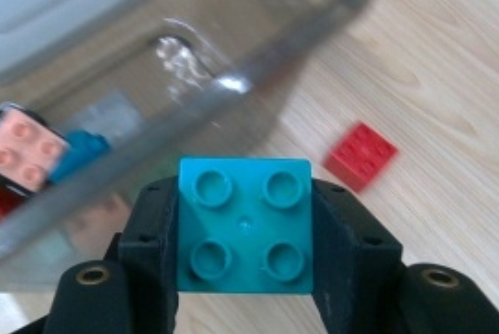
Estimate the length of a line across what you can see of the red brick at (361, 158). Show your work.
Actual size ≈ 3.2 cm
Edges: (339, 140), (380, 174)
Size in pixels = √((380 - 339)² + (174 - 140)²) = 53 px
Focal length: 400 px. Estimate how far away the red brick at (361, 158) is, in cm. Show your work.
Distance from the camera = focal length × actual size / size in pixels = 400 × 3.2 / 53 = 24.2 cm
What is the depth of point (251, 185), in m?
0.099
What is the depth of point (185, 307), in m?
0.234
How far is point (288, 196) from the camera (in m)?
0.097
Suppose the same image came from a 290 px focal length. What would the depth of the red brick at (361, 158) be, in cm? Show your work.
Distance from the camera = focal length × actual size / size in pixels = 290 × 3.2 / 53 = 17.5 cm
